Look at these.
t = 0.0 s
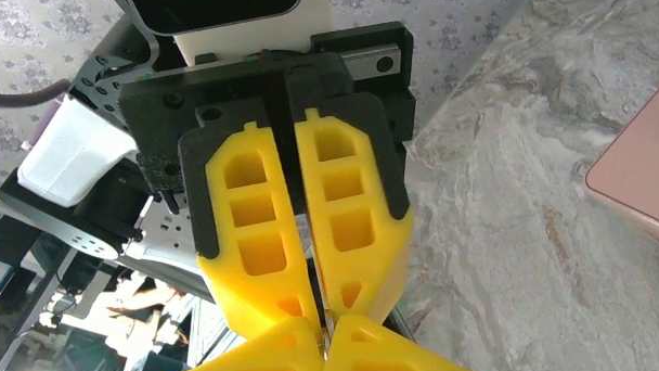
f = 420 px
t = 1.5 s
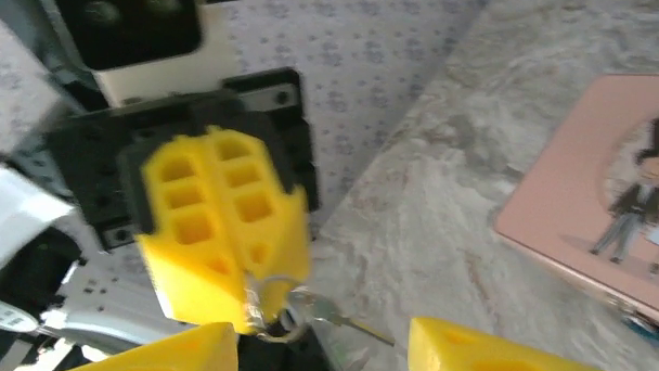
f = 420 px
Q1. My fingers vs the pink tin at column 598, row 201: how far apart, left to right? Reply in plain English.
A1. Lining my fingers up with the pink tin at column 598, row 201 takes a sideways move of 0.213 meters right.

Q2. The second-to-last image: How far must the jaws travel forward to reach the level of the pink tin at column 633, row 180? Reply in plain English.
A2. Along the tool axis, the pink tin at column 633, row 180 sits beyond the tool tip by 0.213 meters.

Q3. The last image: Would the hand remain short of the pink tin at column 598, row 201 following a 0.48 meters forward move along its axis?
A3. No

